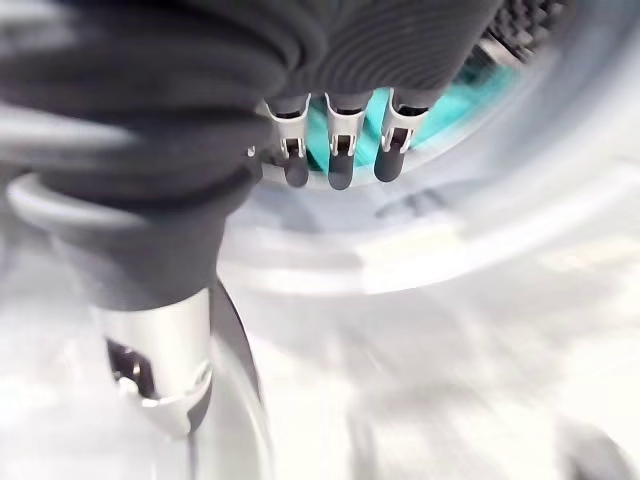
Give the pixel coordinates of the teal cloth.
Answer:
(455, 105)

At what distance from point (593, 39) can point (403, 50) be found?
201 millimetres

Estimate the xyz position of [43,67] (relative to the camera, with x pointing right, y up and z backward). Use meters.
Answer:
(-0.032, 0.023, -0.039)

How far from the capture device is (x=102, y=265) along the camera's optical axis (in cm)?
5.9

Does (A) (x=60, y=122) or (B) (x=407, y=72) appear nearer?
(A) (x=60, y=122)

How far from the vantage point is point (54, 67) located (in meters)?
0.039

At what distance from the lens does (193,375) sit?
9.1cm

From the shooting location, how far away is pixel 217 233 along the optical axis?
0.067m

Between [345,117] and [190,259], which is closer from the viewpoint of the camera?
[190,259]

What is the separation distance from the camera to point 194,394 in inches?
3.76

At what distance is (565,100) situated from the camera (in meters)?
0.206

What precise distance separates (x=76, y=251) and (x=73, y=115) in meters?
0.025

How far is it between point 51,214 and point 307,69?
0.062 m

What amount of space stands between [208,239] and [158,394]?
51mm

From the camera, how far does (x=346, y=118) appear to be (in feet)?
0.477

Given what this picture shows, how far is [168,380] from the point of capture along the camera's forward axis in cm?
8.5

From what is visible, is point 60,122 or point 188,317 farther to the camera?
point 188,317

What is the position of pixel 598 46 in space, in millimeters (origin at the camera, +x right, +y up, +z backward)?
(180, 128, -189)
